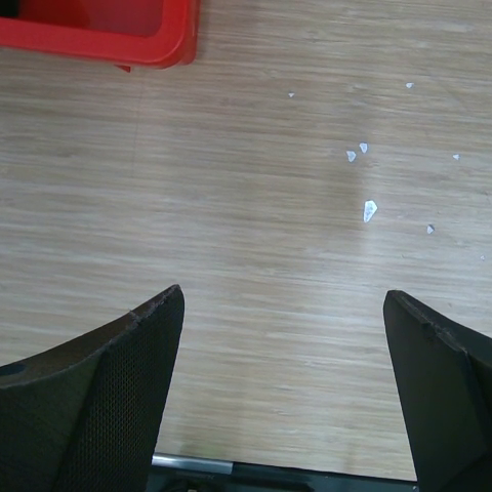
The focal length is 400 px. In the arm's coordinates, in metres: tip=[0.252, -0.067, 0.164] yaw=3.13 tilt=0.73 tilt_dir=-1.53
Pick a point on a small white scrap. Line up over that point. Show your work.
Small white scrap: at (369, 207)
Going straight down, the gripper lands at: (298, 241)
Offset right in the picture ≈ 0.052 m
Offset up in the picture ≈ 0.026 m
Picture right, in the arm's axes = (cos(yaw), sin(yaw)) = (cos(3.13), sin(3.13)) = (-1.000, 0.012)
Picture up, in the arm's axes = (-sin(yaw), cos(yaw)) = (-0.012, -1.000)
Move = offset right × picture right + offset up × picture up = 0.052 × (-1.000, 0.012) + 0.026 × (-0.012, -1.000) = (-0.052, -0.025) m
Target = tip + move = (0.252, -0.067) + (-0.052, -0.025) = (0.200, -0.092) m
Distance to move = √((-0.052)² + (-0.025)²) = 0.058 m
Lined up before the move (within 0.02 m)? 0.058 ≥ 0.02, so no
